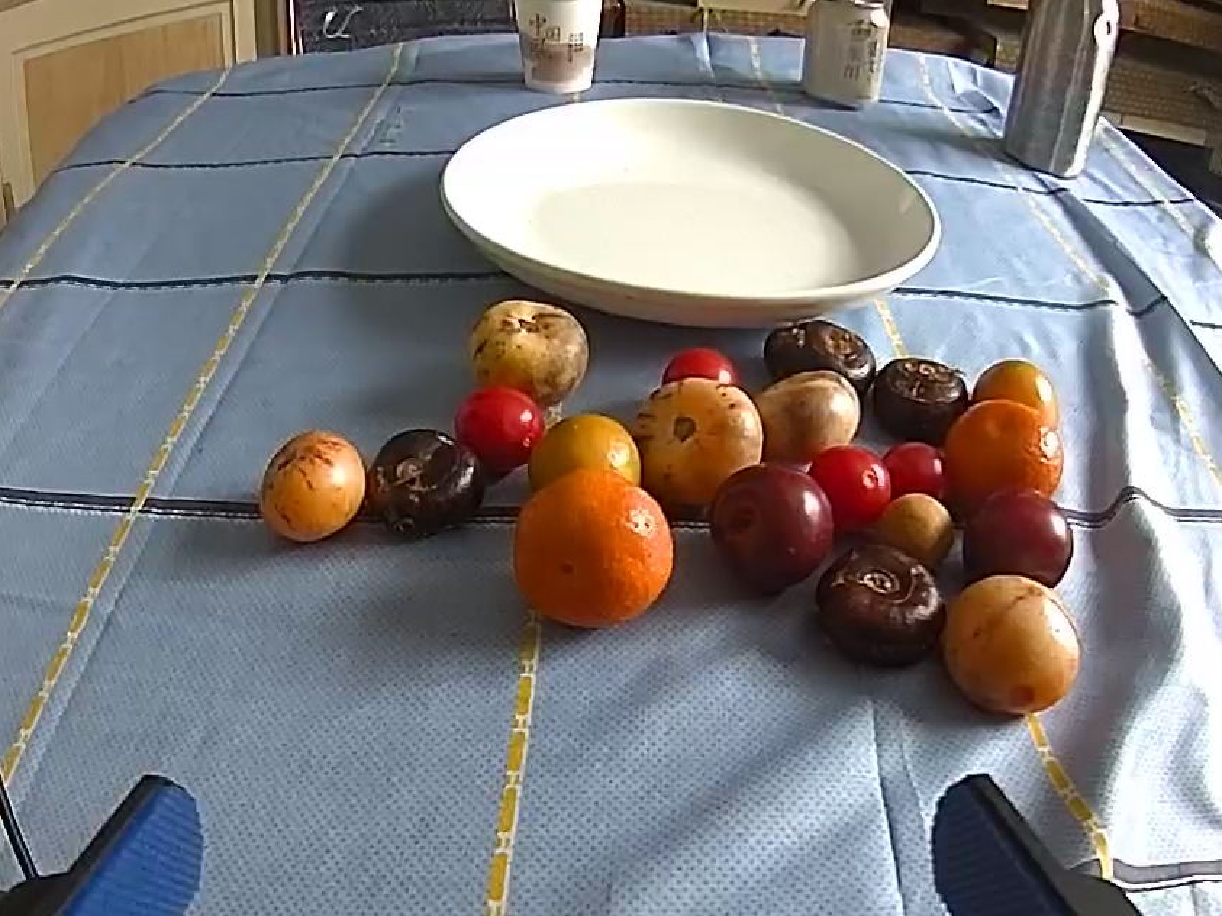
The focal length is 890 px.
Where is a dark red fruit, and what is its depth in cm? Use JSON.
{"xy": [774, 521], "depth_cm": 26.9}
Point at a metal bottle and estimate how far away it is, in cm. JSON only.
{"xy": [1071, 10], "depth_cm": 47.8}
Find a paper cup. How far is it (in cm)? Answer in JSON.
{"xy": [557, 18], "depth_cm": 58.4}
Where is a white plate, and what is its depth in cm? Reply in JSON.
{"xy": [702, 213], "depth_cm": 46.4}
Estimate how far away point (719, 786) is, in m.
0.229
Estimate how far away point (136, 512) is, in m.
0.312
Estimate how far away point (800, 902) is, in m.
0.201
